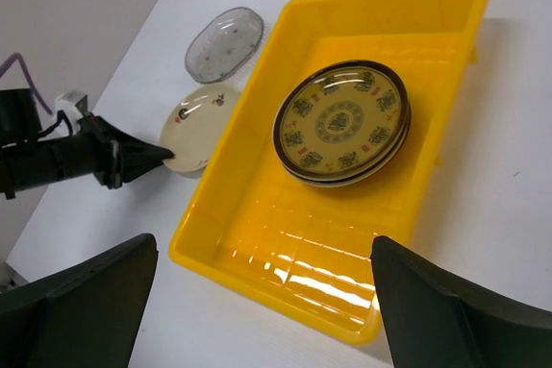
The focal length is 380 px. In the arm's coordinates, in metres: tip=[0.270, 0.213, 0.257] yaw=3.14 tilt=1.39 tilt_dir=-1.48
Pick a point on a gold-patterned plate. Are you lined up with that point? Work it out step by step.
Gold-patterned plate: pixel (339, 121)
Spot straight below the gripper: (403, 329)
Offset right in the picture ≈ -0.026 m
Offset up in the picture ≈ 0.213 m
Picture right, in the arm's axes = (cos(yaw), sin(yaw)) = (cos(3.14), sin(3.14)) = (-1.000, 0.002)
Picture up, in the arm's axes = (-sin(yaw), cos(yaw)) = (-0.002, -1.000)
Move = offset right * picture right + offset up * picture up = -0.026 * (-1.000, 0.002) + 0.213 * (-0.002, -1.000) = (0.026, -0.213) m
Goal = tip + move = (0.270, 0.213) + (0.026, -0.213) = (0.296, 0.000) m
Distance to move = sqrt(0.026^2 + (-0.213)^2) = 0.215 m
Lined up (within 0.02 m)? 0.215 >= 0.02, so no
